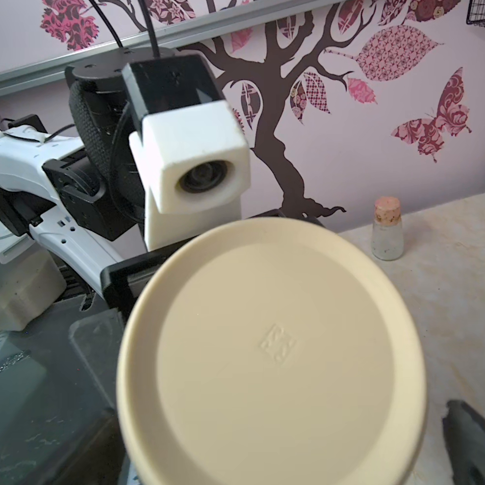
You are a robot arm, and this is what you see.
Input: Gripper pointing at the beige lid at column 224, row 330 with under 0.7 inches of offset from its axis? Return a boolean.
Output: False
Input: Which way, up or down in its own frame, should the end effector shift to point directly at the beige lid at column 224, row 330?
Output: Up
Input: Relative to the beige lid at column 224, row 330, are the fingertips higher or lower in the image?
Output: Lower
